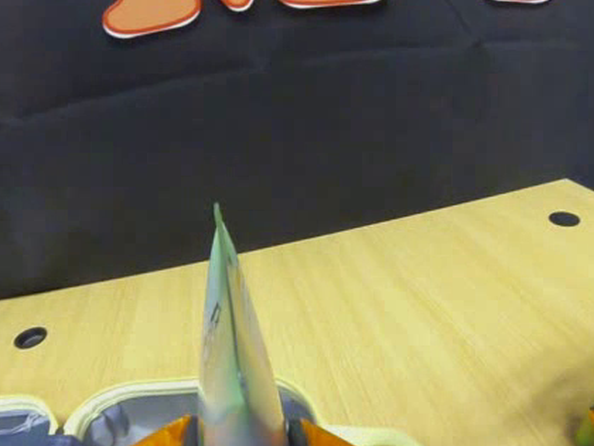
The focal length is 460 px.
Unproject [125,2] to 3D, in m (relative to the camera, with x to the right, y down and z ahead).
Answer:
(-0.202, -0.309, 0.463)

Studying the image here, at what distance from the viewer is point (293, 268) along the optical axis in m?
0.67

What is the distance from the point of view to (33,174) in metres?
0.56

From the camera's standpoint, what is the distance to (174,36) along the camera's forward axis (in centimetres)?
51.2

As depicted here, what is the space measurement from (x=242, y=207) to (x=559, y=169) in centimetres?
61.1

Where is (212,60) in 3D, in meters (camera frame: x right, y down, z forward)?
(-0.106, -0.242, 0.548)

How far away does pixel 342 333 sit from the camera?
0.51m

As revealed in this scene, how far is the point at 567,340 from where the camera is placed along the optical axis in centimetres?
43.7

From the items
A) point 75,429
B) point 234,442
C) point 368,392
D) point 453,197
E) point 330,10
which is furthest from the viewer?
point 453,197

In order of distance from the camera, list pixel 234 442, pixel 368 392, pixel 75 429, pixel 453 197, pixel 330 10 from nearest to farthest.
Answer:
pixel 234 442
pixel 75 429
pixel 368 392
pixel 330 10
pixel 453 197

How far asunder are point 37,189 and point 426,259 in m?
0.58

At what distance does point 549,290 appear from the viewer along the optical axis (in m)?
0.53

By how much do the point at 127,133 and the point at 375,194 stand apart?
390 millimetres

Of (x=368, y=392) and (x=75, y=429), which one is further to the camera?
(x=368, y=392)

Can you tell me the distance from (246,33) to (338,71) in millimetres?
141

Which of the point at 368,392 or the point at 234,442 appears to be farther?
the point at 368,392

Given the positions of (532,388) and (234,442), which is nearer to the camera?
(234,442)

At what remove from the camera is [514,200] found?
78.4 centimetres

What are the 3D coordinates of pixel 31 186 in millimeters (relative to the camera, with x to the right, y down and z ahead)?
(-382, -63, 572)

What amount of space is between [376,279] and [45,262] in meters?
0.52

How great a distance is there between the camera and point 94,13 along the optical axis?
463 mm

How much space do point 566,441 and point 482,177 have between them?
0.54 metres

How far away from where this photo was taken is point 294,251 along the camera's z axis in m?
0.71
